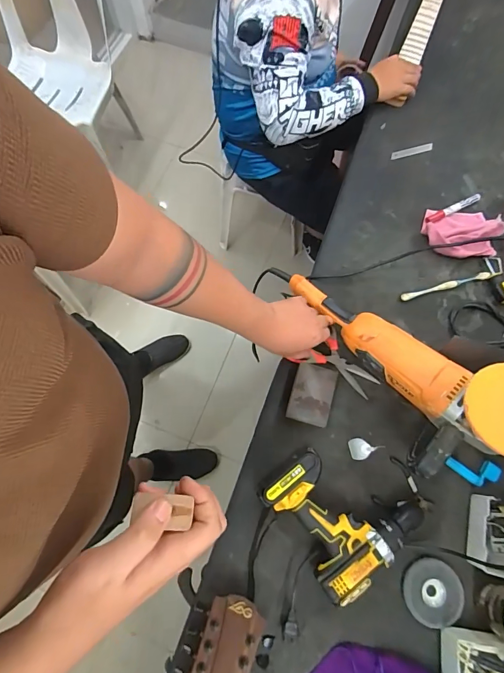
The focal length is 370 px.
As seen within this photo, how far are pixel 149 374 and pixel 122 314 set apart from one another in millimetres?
255

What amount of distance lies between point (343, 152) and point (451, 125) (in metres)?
0.487

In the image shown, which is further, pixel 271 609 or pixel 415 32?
pixel 415 32

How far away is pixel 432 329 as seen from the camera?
28.27 inches

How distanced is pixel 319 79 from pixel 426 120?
0.894ft

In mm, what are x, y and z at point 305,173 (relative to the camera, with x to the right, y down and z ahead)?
(153, -468, 1051)

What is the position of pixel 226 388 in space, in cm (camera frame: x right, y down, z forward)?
(-9.9, 19.9, 143.7)

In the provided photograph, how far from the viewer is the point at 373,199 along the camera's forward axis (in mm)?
793

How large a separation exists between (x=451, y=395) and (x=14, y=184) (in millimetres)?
572

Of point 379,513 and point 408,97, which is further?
point 408,97

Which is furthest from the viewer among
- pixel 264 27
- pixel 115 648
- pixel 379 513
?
pixel 115 648

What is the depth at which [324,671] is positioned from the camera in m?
0.555

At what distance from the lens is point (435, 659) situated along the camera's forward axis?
55.4 cm

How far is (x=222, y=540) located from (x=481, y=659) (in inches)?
15.74

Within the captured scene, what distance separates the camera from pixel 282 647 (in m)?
0.572

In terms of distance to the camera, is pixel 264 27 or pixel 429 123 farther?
pixel 429 123

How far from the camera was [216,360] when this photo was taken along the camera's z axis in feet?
4.791

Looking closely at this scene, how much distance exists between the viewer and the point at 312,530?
574mm

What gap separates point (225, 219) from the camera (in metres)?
1.367

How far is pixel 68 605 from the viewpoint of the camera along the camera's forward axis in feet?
0.837

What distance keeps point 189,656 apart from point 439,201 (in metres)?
0.922

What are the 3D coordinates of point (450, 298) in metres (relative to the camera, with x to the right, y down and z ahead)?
(0.394, -0.076, 0.731)

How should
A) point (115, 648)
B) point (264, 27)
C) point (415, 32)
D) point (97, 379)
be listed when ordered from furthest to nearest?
1. point (115, 648)
2. point (415, 32)
3. point (264, 27)
4. point (97, 379)
